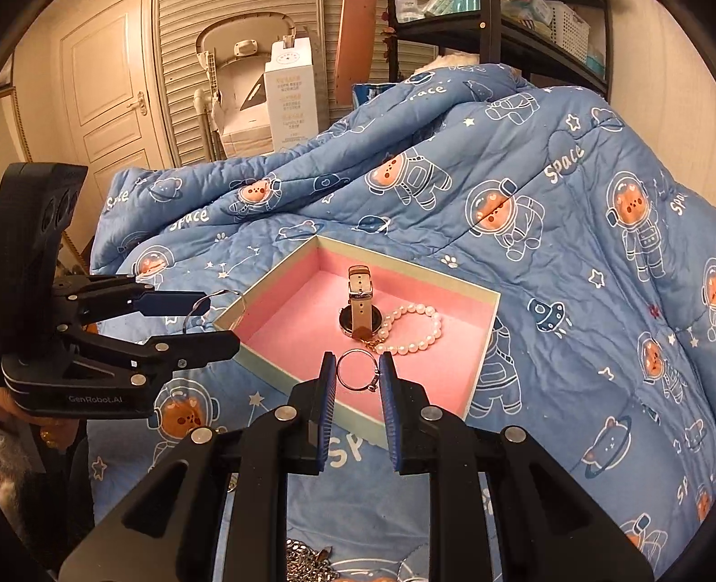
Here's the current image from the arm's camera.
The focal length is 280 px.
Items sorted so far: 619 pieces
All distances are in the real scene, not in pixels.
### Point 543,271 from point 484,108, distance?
209 mm

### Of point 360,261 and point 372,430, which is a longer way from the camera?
point 360,261

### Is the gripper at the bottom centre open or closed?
Mostly closed, holding a ring-shaped item

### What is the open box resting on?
It is resting on a blue quilt printed with cartoon astronauts, stars and planets.

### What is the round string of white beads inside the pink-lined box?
It is a bracelet that looks like it is made of pearls.

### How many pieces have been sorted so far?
So far, 619 pieces have been sorted.

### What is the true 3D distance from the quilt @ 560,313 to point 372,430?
250 mm

